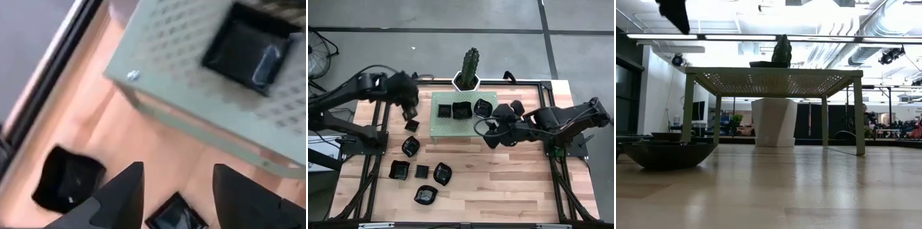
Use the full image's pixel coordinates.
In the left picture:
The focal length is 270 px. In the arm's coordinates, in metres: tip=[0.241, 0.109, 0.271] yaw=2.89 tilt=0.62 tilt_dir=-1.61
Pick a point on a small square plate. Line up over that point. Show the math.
Small square plate: pixel (177, 222)
Spot straight below the gripper: (196, 193)
Gap right in the picture ≈ -0.026 m
Gap up in the picture ≈ -0.039 m
Picture right, in the arm's axes = (cos(yaw), sin(yaw)) = (cos(2.89), sin(2.89)) = (-0.969, 0.249)
Picture up, in the arm's axes = (-sin(yaw), cos(yaw)) = (-0.249, -0.969)
Move = gap right · picture right + gap up · picture up = -0.026 · (-0.969, 0.249) + (-0.039) · (-0.249, -0.969) = (0.035, 0.031) m
Goal = tip + move = (0.241, 0.109) + (0.035, 0.031) = (0.276, 0.140) m
Length of the move = √(0.035² + 0.031²) = 0.047 m
Lined up before moving (within 0.02 m)? 0.047 ≥ 0.02, so no
